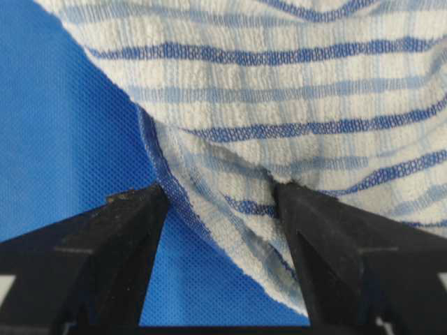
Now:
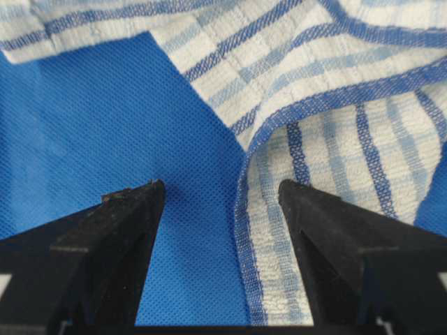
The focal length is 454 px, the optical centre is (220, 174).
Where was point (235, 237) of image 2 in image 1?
hidden
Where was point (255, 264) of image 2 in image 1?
hidden
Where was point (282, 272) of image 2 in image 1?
hidden
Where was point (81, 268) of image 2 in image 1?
on the gripper
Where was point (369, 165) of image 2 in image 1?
out of view
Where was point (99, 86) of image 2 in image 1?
hidden
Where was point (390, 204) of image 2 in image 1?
out of view
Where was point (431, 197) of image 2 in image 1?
out of view
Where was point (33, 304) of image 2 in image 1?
on the gripper
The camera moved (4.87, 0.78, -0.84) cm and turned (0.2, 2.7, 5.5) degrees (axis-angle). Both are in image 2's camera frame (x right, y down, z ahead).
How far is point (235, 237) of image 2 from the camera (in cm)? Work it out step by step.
Same point in image 1: hidden, so can't triangulate
Estimated depth: about 17.9 cm
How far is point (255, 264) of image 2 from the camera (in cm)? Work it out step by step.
Same point in image 1: hidden, so can't triangulate
Estimated depth: about 17.7 cm
